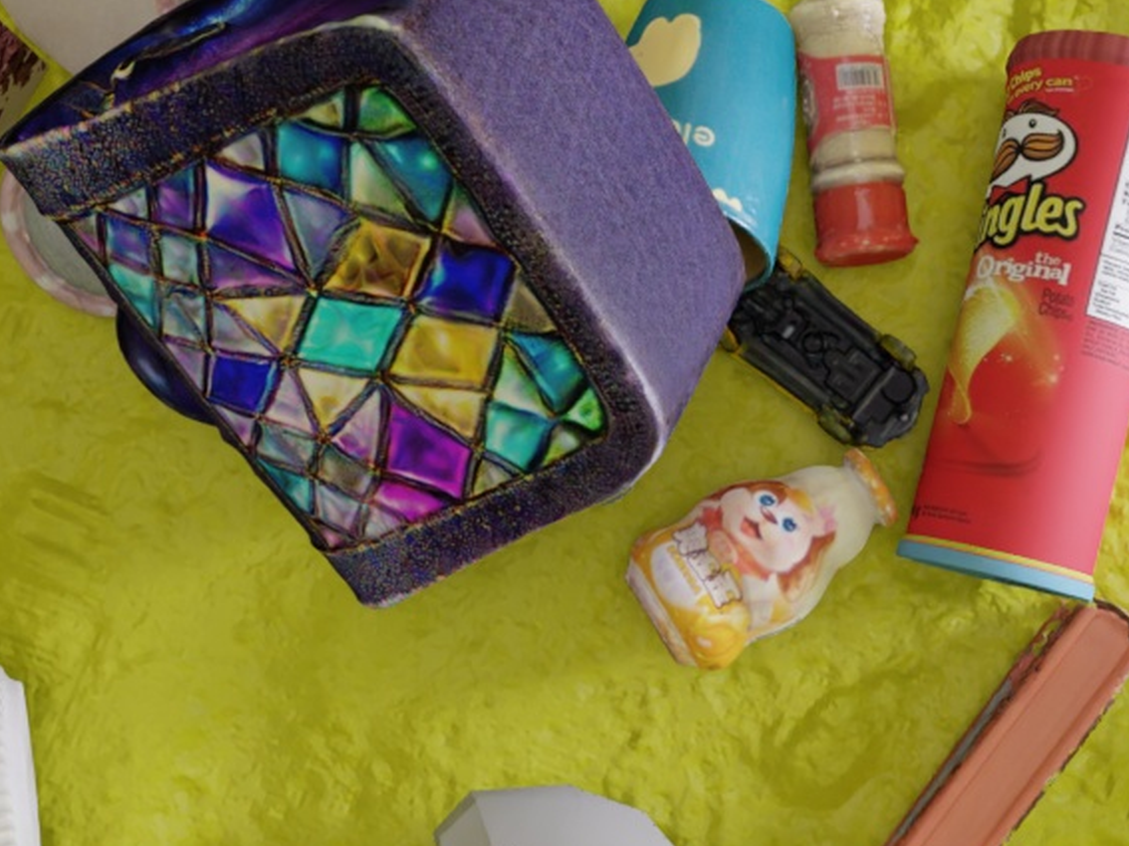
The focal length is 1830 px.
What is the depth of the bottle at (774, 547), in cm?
73.6
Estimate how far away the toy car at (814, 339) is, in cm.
75.5
